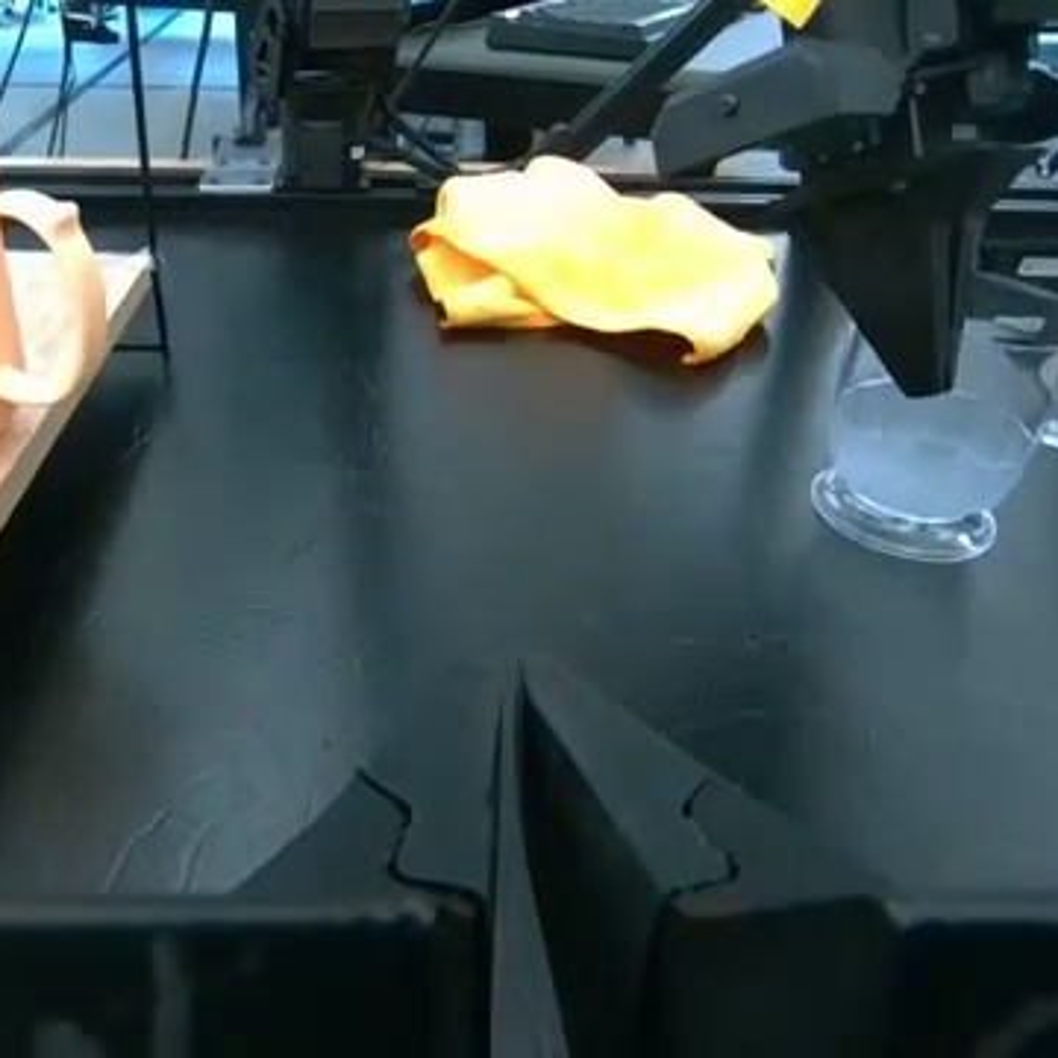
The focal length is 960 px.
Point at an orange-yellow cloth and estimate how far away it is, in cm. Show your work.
Location: (545, 251)
Opposite edges: (419, 228), (776, 285)
Apparent size = sqrt((776 - 419)**2 + (285 - 228)**2) = 362 px
True size ~ 19.3 cm
Distance from the camera = focal length * true size / apparent size = 960 * 19.3 / 362 = 51.2 cm
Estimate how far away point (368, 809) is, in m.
0.069
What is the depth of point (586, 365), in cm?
45.2
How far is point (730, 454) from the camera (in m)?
0.386
